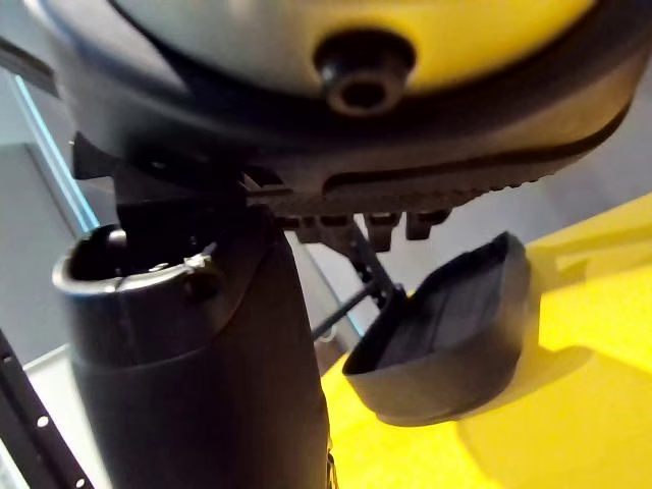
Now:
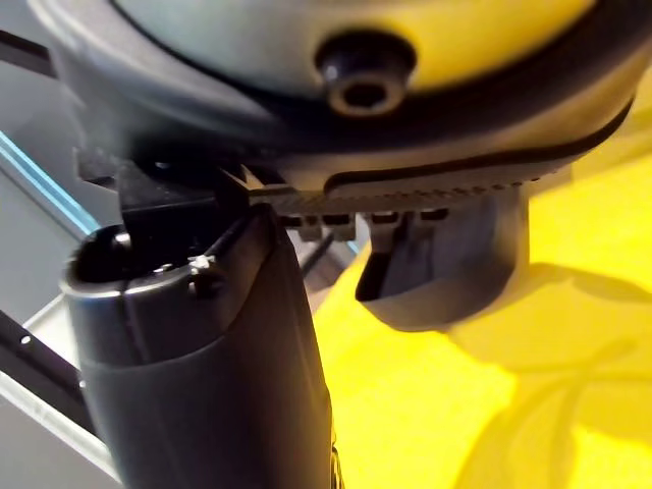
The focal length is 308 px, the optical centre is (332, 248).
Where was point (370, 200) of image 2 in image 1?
on the gripper
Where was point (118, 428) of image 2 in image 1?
on the gripper
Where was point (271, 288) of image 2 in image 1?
on the gripper
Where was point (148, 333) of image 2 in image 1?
on the gripper
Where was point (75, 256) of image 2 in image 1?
on the gripper
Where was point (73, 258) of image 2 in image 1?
on the gripper
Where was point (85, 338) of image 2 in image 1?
on the gripper
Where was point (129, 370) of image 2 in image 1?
on the gripper
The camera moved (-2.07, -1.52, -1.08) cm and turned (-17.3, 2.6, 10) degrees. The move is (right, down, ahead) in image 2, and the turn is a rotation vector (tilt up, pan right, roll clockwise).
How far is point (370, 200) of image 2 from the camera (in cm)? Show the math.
In image 1: it moves with the camera, so can't triangulate
Depth by eye ≈ 7.4 cm
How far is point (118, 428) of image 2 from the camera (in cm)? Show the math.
In image 1: it moves with the camera, so can't triangulate
Depth by eye ≈ 5.5 cm
